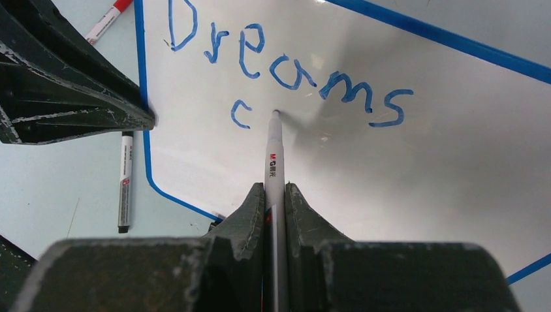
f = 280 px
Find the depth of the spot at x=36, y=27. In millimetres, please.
159 millimetres.
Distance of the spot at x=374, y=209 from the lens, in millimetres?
202 millimetres.
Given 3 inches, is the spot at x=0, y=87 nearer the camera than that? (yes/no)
No.
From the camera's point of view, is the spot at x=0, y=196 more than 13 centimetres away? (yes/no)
Yes.
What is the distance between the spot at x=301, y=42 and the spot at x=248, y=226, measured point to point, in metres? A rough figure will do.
0.11 metres.
